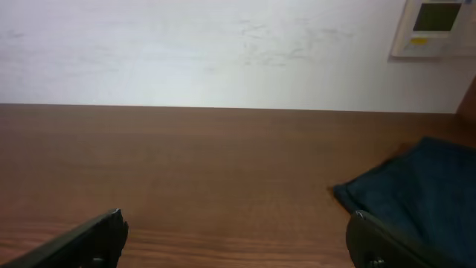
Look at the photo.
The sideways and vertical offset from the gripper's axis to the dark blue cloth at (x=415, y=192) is 26 centimeters to the right and 15 centimeters down.
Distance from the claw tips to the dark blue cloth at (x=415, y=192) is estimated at 36 centimeters.
